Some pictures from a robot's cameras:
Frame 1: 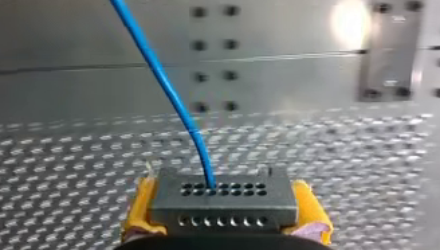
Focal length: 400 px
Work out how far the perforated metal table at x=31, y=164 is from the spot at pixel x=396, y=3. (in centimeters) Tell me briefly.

Straight line: 39.0 centimetres.

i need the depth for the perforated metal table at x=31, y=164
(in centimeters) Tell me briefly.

41.6 centimetres from the camera.

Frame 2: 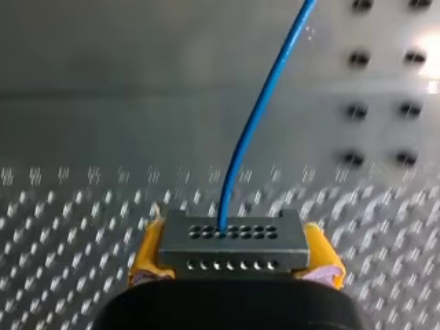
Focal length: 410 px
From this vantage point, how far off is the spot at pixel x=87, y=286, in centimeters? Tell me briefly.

30.1 centimetres.

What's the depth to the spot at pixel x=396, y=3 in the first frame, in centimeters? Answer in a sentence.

It's roughly 37.8 centimetres from the lens.

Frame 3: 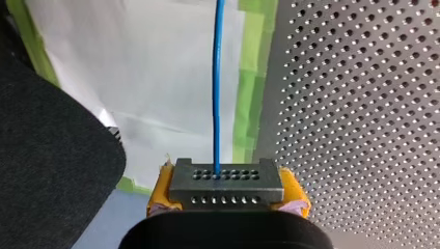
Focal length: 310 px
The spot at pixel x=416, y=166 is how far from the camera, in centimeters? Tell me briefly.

Depth: 46.8 centimetres.

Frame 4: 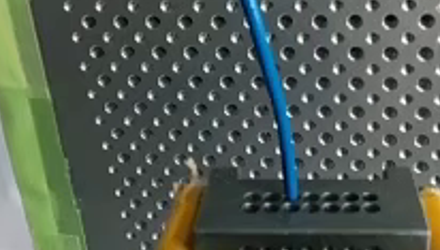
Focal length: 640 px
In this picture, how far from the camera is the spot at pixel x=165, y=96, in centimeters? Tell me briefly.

Somewhere near 41.8 centimetres.

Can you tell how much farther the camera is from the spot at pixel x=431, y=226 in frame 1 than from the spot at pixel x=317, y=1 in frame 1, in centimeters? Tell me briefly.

Just about 7.0 centimetres.

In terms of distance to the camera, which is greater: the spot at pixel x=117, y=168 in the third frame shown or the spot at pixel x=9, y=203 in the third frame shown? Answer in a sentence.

It's the spot at pixel x=117, y=168 in the third frame shown.

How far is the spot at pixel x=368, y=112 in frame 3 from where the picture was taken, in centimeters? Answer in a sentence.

It's 44.5 centimetres away.

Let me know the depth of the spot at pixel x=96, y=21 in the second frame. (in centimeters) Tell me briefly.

Maybe 24.5 centimetres.

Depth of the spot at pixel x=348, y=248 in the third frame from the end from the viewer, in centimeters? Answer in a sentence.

I'd say 27.0 centimetres.

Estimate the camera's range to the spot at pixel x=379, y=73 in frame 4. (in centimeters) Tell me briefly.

Around 37.2 centimetres.

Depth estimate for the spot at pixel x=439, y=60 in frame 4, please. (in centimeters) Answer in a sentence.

The camera is 35.8 centimetres from the spot at pixel x=439, y=60 in frame 4.

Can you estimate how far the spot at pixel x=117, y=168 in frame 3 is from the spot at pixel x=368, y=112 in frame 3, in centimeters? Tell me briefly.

approx 50.9 centimetres

